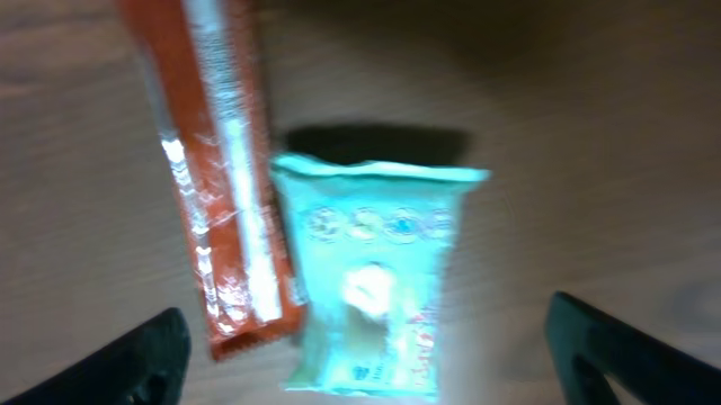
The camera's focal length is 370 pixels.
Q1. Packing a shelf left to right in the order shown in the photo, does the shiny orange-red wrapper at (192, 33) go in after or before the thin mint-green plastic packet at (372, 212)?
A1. Before.

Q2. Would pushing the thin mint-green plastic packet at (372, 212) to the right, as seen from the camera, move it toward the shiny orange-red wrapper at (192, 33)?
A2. No.

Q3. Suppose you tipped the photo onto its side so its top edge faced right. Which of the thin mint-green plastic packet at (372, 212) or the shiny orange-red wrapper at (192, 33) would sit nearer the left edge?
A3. The thin mint-green plastic packet.

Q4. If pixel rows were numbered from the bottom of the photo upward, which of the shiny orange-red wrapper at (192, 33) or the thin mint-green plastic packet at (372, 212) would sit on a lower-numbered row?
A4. The thin mint-green plastic packet.

